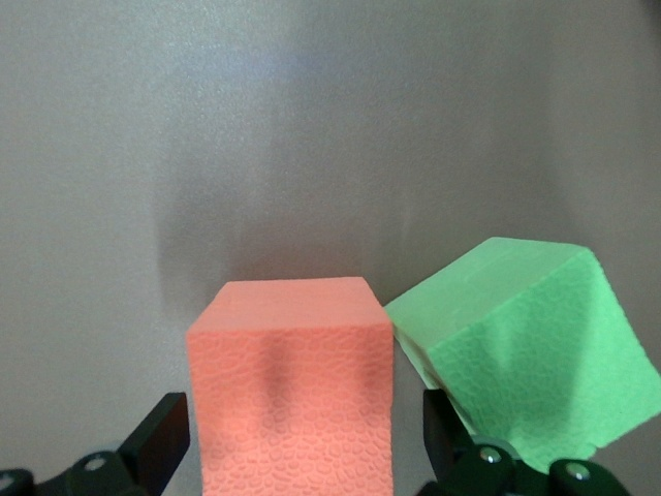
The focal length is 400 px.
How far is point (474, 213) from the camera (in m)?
0.17
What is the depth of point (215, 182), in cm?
16.5
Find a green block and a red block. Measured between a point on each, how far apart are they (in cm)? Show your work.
Green block: pixel (522, 351), depth ≈ 12.0 cm
Red block: pixel (291, 382), depth ≈ 11.4 cm
Difference in the image plane ≈ 6.9 cm
Depth difference = 12.0 - 11.4 = 0.6 cm
Straight-line distance = √(difference in the image plane² + depth difference²) = √(6.9² + 0.6²) = 6.9 cm
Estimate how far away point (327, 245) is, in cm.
17.3
